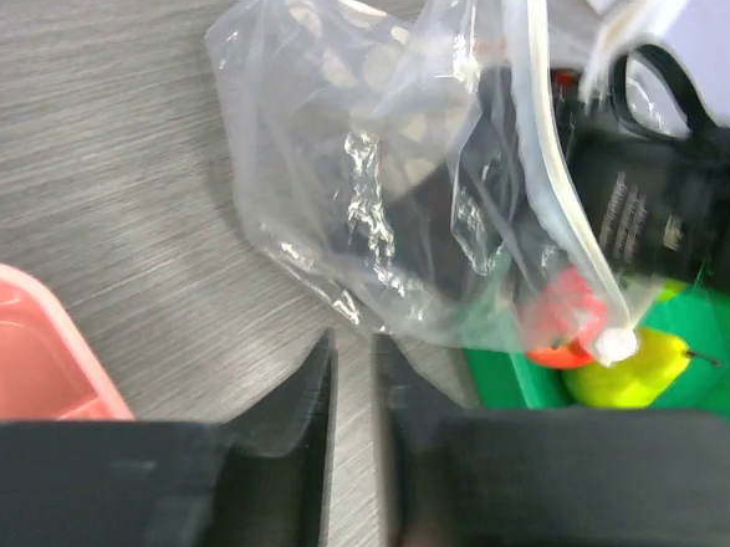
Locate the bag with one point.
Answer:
(368, 194)

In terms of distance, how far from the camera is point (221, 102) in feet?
0.96

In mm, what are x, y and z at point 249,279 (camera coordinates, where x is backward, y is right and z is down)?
(-286, -68, 3)

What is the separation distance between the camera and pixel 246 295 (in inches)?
11.19

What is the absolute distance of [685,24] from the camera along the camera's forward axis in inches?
20.66

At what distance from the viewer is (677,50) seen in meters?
0.54

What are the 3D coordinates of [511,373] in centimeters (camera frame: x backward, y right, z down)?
(-30.2, 9.2, 6.3)

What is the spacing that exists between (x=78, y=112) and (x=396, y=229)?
0.18 metres

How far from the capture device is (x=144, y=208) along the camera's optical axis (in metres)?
0.26

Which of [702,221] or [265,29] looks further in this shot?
[265,29]

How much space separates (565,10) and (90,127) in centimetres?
44.8

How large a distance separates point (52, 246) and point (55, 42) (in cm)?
10.8

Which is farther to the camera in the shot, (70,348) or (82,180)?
(82,180)

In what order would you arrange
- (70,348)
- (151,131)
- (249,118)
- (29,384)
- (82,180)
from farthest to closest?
(249,118) → (151,131) → (82,180) → (29,384) → (70,348)

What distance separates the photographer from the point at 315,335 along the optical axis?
11.86 inches

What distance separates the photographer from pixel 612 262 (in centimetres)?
19.1

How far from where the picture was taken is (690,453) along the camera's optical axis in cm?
3.3

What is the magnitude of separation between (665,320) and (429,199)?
1.268 feet
